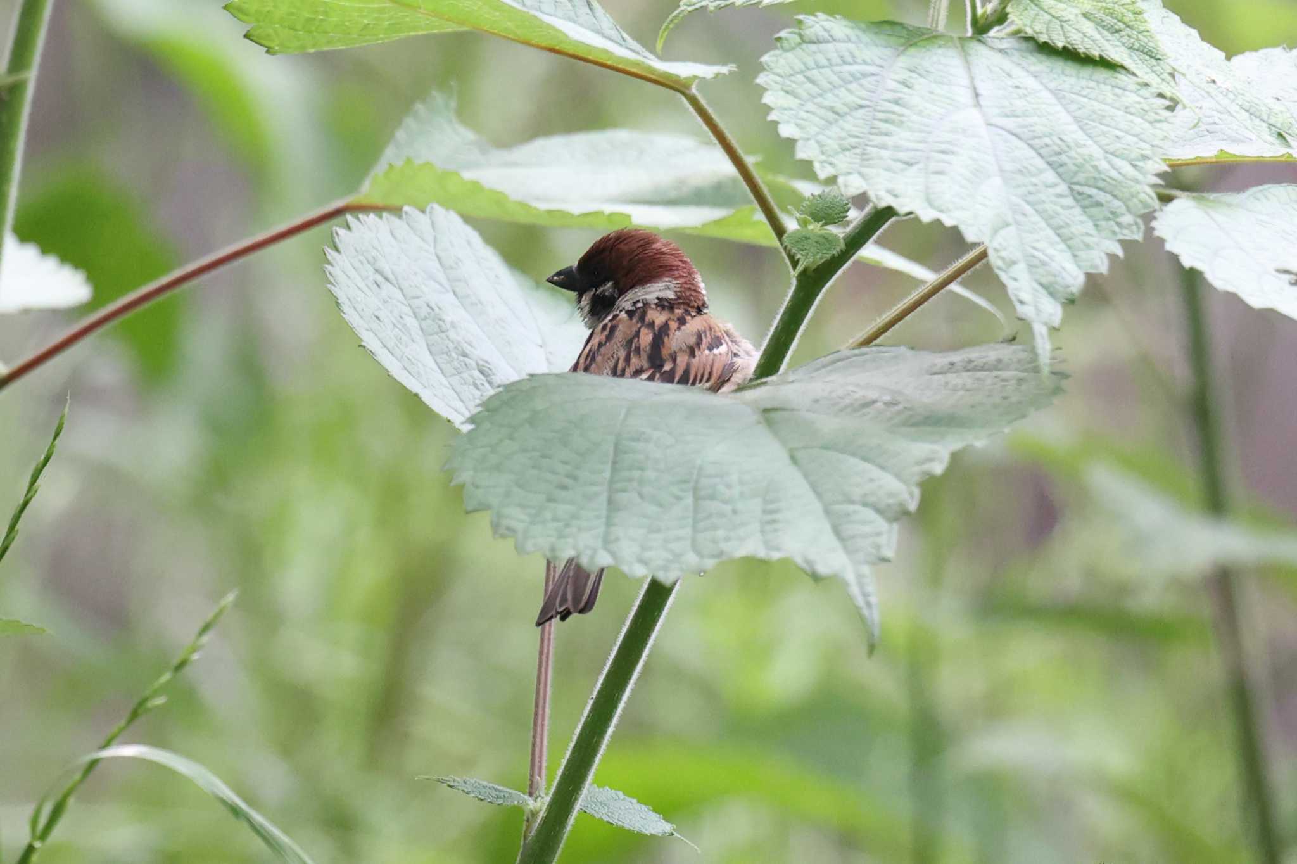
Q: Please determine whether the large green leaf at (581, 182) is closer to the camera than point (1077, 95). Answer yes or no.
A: no
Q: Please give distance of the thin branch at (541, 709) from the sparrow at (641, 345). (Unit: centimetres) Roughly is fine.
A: I get 11 cm.
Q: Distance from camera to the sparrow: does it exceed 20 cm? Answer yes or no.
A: yes
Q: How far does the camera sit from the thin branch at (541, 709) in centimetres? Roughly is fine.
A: Approximately 40 cm.
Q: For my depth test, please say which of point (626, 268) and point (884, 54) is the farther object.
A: The more distant is point (626, 268).
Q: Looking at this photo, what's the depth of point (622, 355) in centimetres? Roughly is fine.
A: About 47 cm.
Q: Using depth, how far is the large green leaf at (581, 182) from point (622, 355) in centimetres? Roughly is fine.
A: Best guess: 7 cm.
